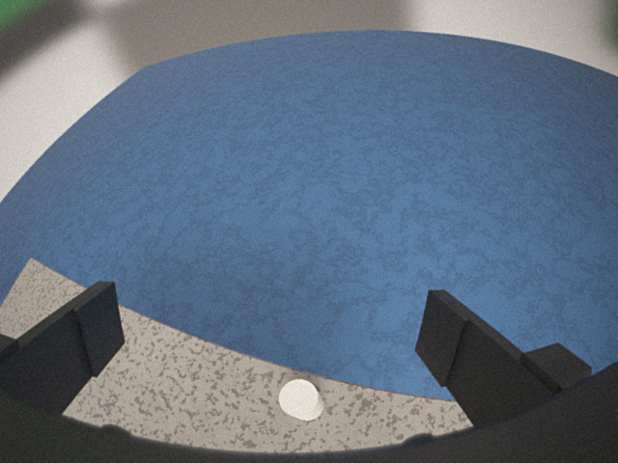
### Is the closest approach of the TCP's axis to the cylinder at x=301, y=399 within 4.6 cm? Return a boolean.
False

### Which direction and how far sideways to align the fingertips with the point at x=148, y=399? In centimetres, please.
Left: 13.2 cm

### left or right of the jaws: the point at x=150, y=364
Left

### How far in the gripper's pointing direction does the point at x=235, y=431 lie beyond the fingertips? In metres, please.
0.107 m

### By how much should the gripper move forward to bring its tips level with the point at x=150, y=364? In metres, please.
0.174 m

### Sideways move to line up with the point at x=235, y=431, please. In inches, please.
Left: 1.3 in

